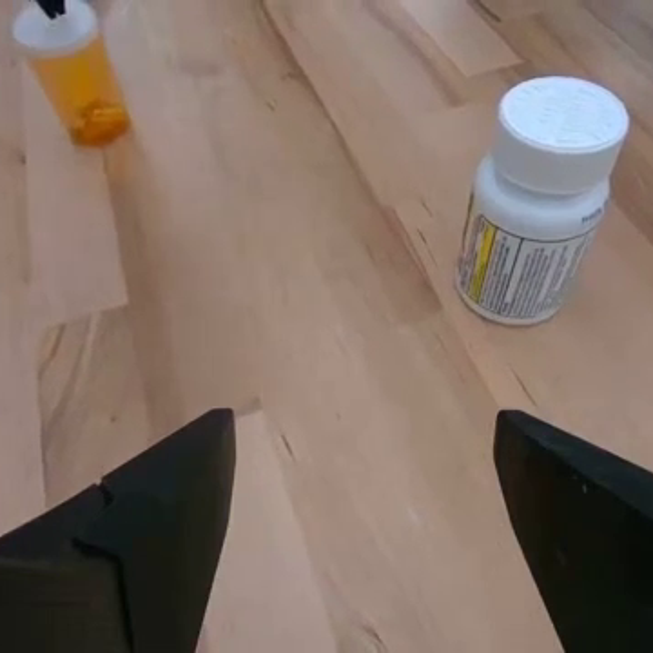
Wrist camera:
With an aperture of 9 cm, is the gripper wide enough for the white bottle?
Answer:
Yep
Quick check: is the white cap at (561, 135) narrow enough for fingers that open to 2 cm?
Answer:
Nope
Which 3D move takes the white bottle at (545, 171) to the white cap at (561, 135), stated as camera left/right, up/down and forward/back distances?
Answer:
0.4 cm right, 1.1 cm up, 0.4 cm back
